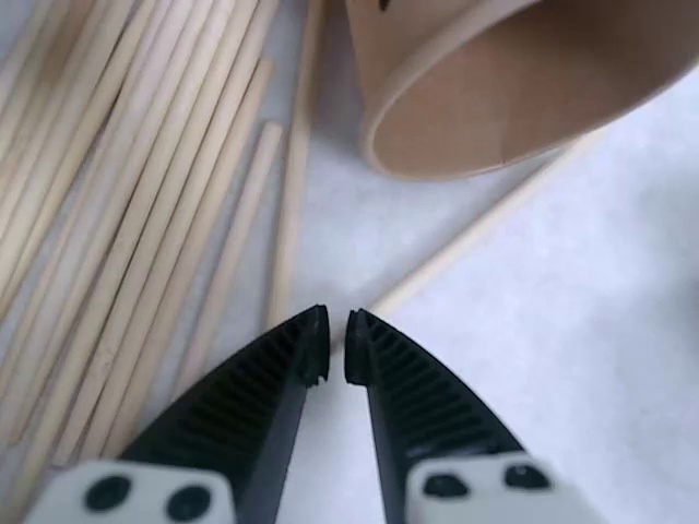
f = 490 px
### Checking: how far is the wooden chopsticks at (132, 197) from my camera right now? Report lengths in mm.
131 millimetres.

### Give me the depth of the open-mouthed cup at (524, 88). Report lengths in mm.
127 millimetres.

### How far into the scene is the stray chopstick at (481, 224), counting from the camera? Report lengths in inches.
5.2 inches.

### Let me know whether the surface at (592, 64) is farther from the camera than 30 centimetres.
No.

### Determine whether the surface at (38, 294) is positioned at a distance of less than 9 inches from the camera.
Yes.

